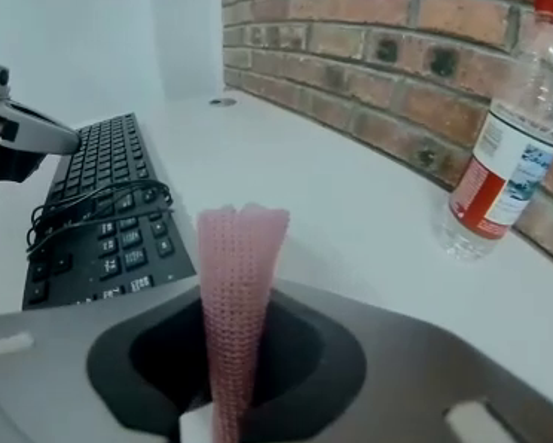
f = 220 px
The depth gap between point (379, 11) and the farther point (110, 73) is 0.204m.
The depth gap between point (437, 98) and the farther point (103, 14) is 0.072m.
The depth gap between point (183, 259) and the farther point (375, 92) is 0.146m.
